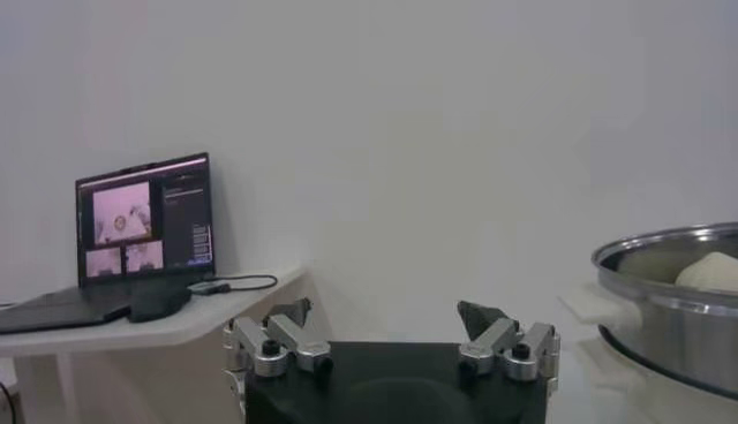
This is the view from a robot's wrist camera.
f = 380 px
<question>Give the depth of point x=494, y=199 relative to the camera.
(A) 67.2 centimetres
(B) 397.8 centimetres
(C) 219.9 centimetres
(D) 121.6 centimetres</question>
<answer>A</answer>
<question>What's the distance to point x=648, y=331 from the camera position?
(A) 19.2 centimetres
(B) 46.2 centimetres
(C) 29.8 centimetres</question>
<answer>C</answer>
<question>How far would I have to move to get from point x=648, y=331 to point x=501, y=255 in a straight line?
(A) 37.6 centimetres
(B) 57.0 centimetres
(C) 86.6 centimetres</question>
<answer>A</answer>
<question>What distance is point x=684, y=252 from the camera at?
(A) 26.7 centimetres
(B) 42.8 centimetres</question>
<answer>B</answer>
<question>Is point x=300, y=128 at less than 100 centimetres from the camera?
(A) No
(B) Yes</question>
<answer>B</answer>
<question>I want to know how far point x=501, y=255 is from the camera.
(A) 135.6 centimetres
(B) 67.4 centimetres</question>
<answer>B</answer>
